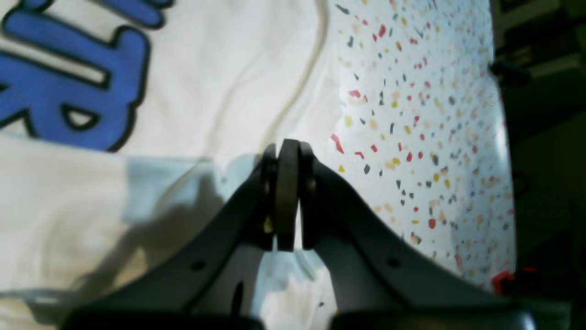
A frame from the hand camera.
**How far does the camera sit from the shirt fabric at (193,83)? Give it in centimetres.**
about 16.5 cm

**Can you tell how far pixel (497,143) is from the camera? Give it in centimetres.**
about 42.3 cm

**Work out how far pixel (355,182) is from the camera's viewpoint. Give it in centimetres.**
about 23.6 cm

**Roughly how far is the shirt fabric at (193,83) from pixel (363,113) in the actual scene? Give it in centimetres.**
about 16.3 cm

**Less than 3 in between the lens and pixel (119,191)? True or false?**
false

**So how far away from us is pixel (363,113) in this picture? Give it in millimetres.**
about 254 mm

